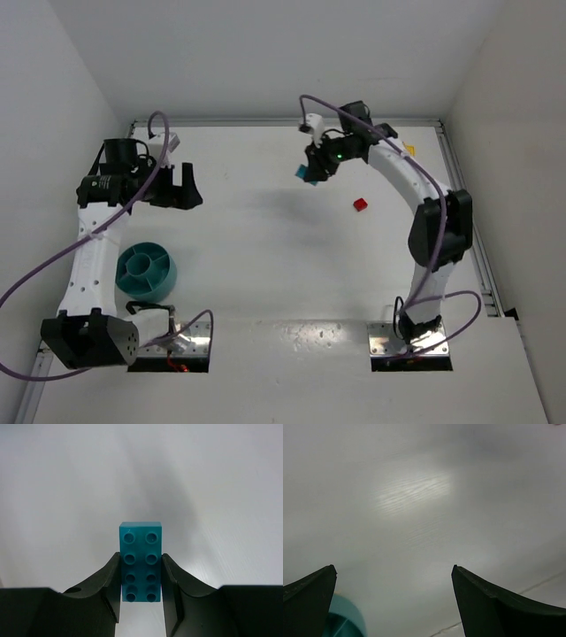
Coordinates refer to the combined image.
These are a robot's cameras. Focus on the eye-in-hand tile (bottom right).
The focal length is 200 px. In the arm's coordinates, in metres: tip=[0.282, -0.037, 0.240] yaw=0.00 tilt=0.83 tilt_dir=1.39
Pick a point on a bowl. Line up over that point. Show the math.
Bowl: pixel (351, 636)
Going straight down, the gripper lands at: (373, 547)
Gap right in the picture ≈ -0.045 m
Gap up in the picture ≈ -0.157 m
Picture right, in the arm's axes = (cos(yaw), sin(yaw)) = (cos(0.00), sin(0.00)) = (1.000, 0.000)
Picture up, in the arm's axes = (-sin(yaw), cos(yaw)) = (0.000, 1.000)
Move = gap right × picture right + gap up × picture up = -0.045 × (1.000, 0.000) + (-0.157) × (0.000, 1.000) = (-0.045, -0.157) m
Target = tip + move = (0.282, -0.037) + (-0.045, -0.157) = (0.237, -0.194) m
Length of the move = √((-0.045)² + (-0.157)²) = 0.163 m
Lined up to begin with (within 0.02 m)? 0.163 ≥ 0.02, so no
